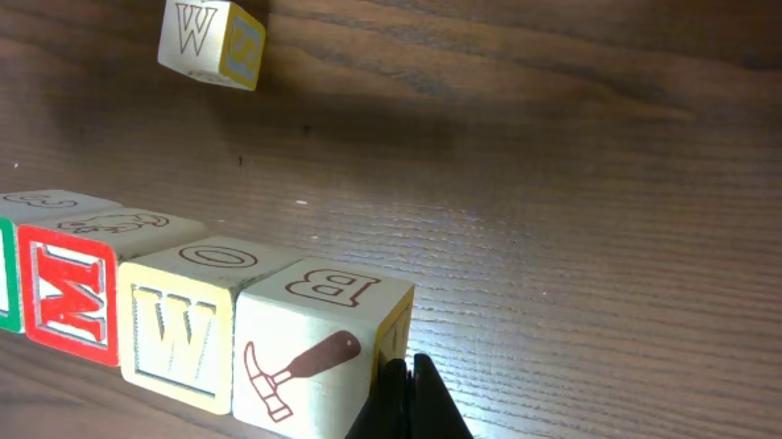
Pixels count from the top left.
Input: How far ahead of the fingertips is the green block located at x=0, y=314, measured along the gripper's pointing direction?
Output: About 2.2 centimeters.
Input: Sideways and up-down adjustment to point the claw at the green block located at x=0, y=314?
Output: 10.6 centimeters left, 0.5 centimeters up.
